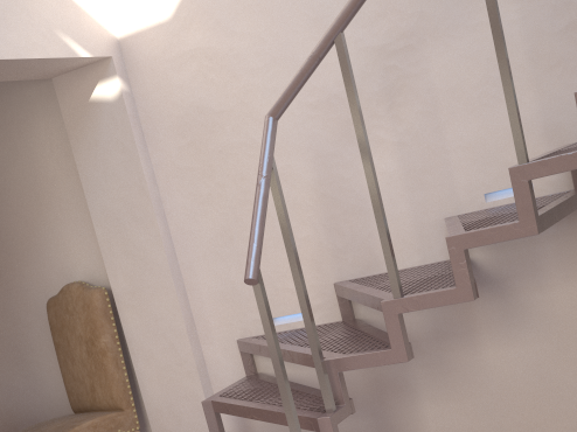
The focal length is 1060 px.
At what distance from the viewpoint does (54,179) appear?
566 cm

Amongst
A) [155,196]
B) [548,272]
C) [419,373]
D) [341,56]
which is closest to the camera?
[341,56]

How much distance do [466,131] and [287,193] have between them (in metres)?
0.90

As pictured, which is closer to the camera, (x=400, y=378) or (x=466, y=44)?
(x=466, y=44)

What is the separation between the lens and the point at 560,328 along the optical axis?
4594mm

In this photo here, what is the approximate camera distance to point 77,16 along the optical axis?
5111 millimetres

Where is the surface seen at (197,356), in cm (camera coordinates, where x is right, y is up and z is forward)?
(-46, -71, 536)

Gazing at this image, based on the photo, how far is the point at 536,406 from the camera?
4680 millimetres

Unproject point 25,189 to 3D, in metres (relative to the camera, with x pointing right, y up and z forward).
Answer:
(-1.41, 0.13, 5.76)

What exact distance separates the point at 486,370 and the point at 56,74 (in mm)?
2526

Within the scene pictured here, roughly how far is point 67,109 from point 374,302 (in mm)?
2109

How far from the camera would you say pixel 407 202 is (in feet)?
15.8

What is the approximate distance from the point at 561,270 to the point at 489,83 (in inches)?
32.8

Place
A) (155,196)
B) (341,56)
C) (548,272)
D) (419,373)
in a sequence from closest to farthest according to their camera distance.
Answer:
(341,56), (548,272), (419,373), (155,196)

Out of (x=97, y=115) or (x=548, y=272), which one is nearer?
(x=548, y=272)

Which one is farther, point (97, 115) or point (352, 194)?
point (97, 115)

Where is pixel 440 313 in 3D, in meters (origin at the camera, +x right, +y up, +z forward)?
(0.69, -0.44, 4.82)

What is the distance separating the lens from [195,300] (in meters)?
5.38

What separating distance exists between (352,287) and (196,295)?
1056 millimetres

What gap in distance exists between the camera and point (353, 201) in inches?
194

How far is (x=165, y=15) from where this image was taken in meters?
5.23

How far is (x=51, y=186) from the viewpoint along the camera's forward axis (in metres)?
5.67

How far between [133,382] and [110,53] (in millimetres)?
1692
